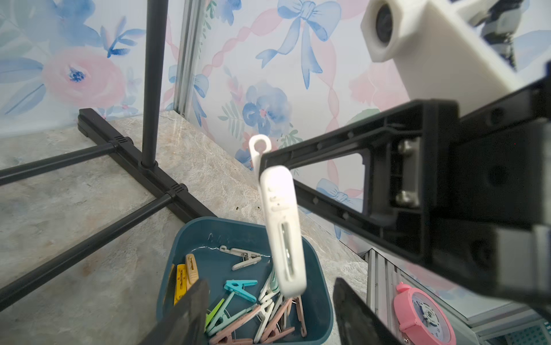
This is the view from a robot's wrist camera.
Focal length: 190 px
Q1. What's the range from the camera to point column 404, row 60?
A1. 11.3 cm.

Q2. Pick the nearer of point column 443, row 53 and point column 315, row 40.
A2. Point column 443, row 53.

Q3. point column 164, row 110 vs point column 45, row 232, which is further away
A3. Point column 164, row 110.

Q4. How far are point column 404, row 60 and point column 183, row 51 from each other?
A4. 61.1 cm.

Q5. Okay, point column 183, row 51 versus point column 471, row 24: which one's closer to the camera?
A5. Point column 471, row 24.

